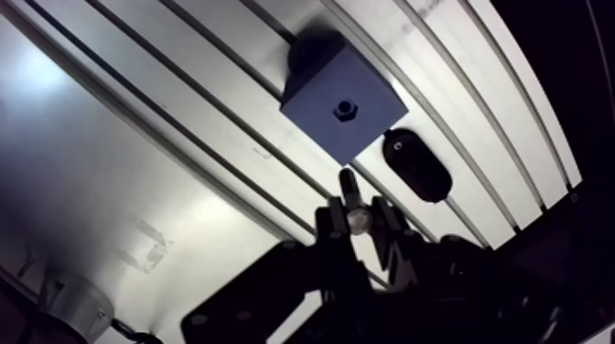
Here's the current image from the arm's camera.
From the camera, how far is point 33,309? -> About 21.2 in.
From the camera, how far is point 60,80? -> About 12.6 in.
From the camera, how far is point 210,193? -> About 15.5 in.
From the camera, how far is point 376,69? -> About 12.6 in.
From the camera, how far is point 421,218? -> About 16.2 in.
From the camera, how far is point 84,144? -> About 14.3 in.
